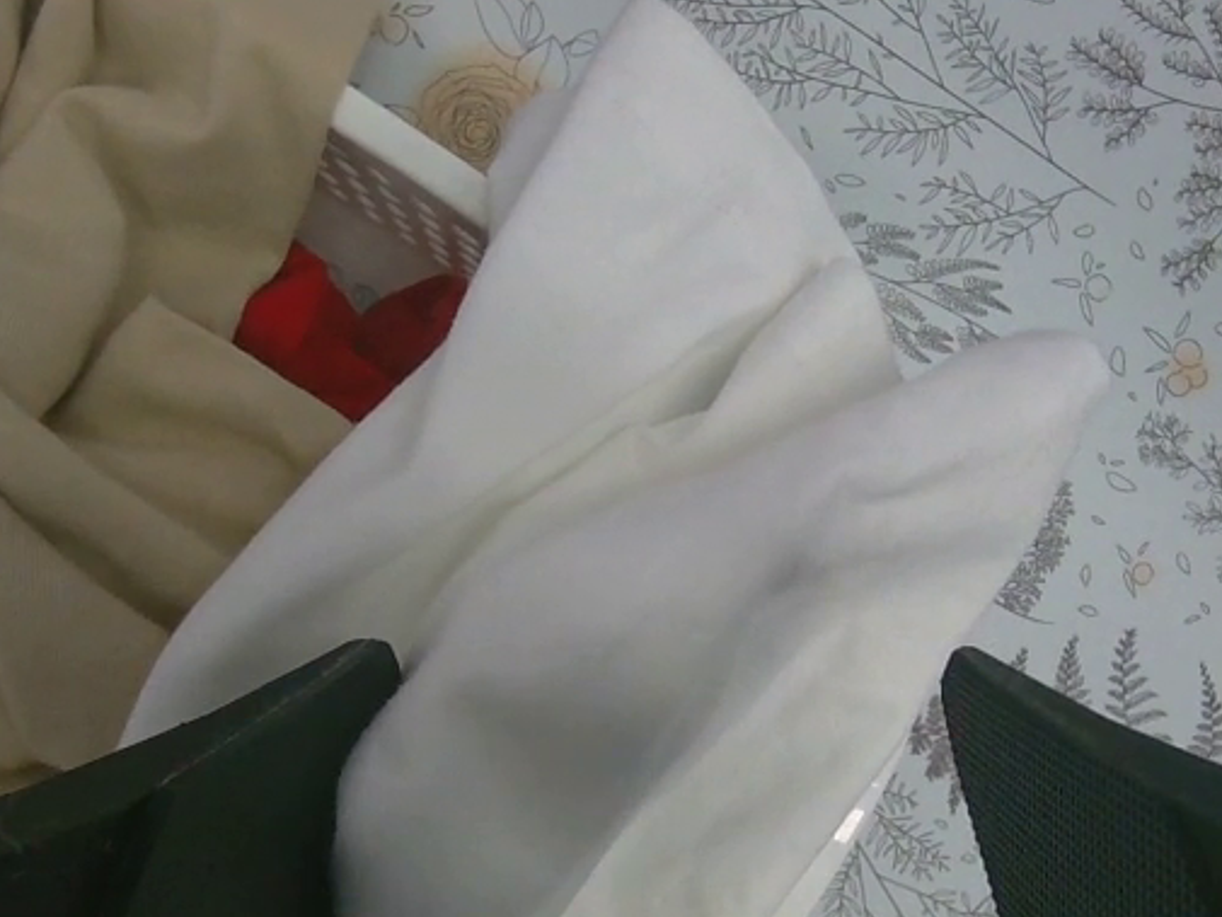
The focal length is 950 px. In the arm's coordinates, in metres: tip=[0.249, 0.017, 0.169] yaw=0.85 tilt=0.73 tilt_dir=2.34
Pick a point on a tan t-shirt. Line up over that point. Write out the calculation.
Tan t-shirt: pixel (64, 352)
Where the gripper would land: (661, 667)
Error right in the picture: about -0.107 m
Error up in the picture: about 0.051 m
Picture right, in the arm's axes = (cos(yaw), sin(yaw)) = (cos(0.85), sin(0.85)) = (0.660, 0.751)
Picture up, in the arm's axes = (-sin(yaw), cos(yaw)) = (-0.751, 0.660)
Move = error right * picture right + error up * picture up = -0.107 * (0.660, 0.751) + 0.051 * (-0.751, 0.660) = (-0.109, -0.047) m
Target = tip + move = (0.249, 0.017) + (-0.109, -0.047) = (0.140, -0.030) m
Length of the move = sqrt((-0.109)^2 + (-0.047)^2) = 0.119 m
Lined up already (within 0.02 m)? 0.119 >= 0.02, so no
